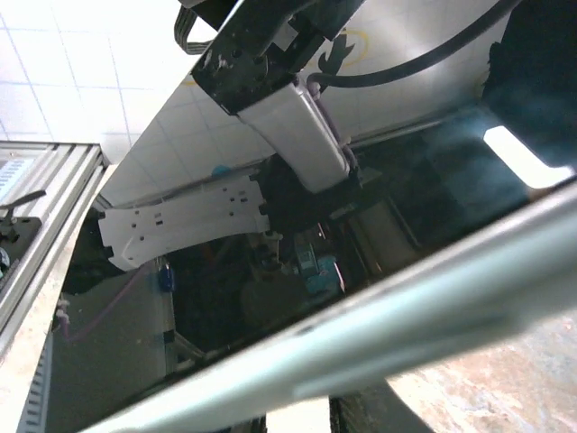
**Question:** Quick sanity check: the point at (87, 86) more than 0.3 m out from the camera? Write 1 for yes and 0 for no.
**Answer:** 1

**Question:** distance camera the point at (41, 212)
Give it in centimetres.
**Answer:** 51.6 cm

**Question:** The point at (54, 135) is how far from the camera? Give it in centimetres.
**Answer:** 64.4 cm

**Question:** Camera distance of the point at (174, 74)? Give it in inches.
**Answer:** 23.3 in

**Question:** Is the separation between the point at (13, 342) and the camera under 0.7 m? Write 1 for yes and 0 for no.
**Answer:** 1

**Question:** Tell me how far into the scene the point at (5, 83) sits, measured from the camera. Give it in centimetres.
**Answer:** 57.6 cm

